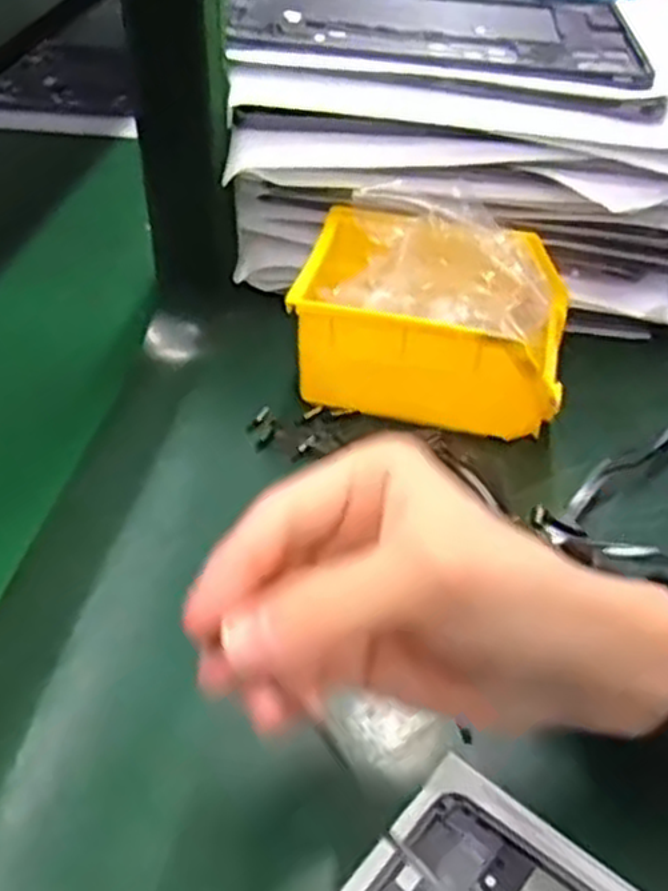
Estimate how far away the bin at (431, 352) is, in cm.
49.9
